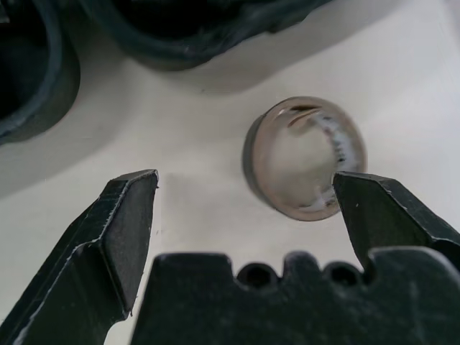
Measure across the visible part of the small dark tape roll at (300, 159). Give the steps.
Real span ≈ 5.3 cm
Edge pixels: (271, 205), (336, 105)
Span in the image = √((336 - 271)² + (205 - 105)²) = 119 px
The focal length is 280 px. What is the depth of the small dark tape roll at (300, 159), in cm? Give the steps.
Depth = focal length × real span / span in the image = 280 × 5.3 / 119 = 12.5 cm
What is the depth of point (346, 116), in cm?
12.5
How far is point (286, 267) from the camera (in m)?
0.058
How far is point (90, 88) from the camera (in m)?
0.111
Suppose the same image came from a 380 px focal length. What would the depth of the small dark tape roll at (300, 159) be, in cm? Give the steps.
Depth = focal length × real span / span in the image = 380 × 5.3 / 119 = 16.9 cm
